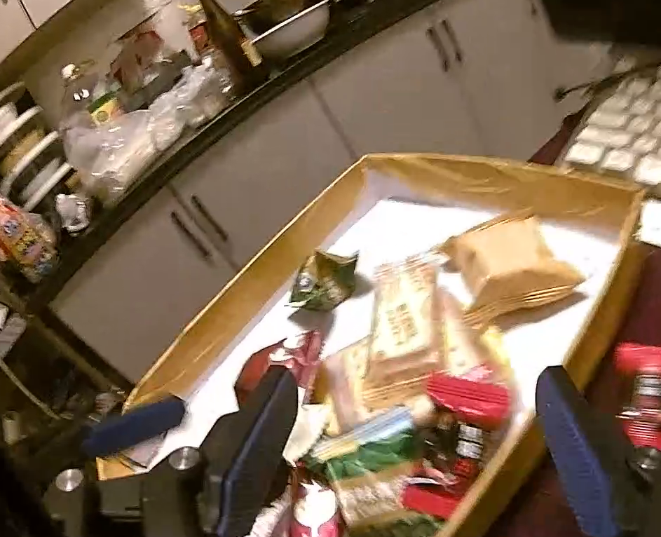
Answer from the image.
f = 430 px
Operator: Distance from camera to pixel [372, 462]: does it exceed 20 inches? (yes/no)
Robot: No.
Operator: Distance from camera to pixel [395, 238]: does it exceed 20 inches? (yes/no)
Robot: No.
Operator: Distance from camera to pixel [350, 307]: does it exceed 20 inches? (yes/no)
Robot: No.
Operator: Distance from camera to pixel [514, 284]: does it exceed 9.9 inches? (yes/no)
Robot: No.
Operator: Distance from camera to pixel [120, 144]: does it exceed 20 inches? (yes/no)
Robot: Yes.
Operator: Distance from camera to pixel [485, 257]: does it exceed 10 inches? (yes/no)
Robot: No.
